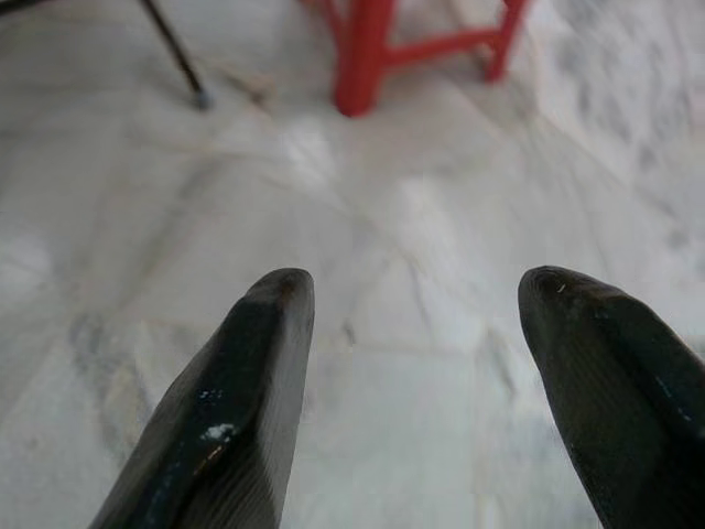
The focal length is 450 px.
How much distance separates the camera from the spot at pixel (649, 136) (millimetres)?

917 millimetres

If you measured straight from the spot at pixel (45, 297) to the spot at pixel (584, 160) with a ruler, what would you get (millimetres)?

1045 millimetres

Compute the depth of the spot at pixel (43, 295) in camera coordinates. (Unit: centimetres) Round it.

77 centimetres

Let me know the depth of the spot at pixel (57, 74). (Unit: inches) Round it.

33 inches

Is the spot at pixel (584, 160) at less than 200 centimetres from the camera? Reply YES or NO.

YES

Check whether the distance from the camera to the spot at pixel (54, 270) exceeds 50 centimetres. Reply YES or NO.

YES

